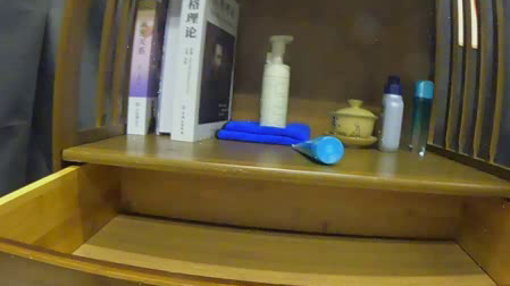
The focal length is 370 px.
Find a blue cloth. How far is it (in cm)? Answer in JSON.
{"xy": [249, 132], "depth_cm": 54.6}
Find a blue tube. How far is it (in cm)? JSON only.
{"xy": [319, 149], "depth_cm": 38.5}
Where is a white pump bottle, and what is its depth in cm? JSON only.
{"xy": [278, 73], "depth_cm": 56.2}
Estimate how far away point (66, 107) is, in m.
0.360
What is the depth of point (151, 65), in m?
0.512
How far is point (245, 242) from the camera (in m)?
0.434
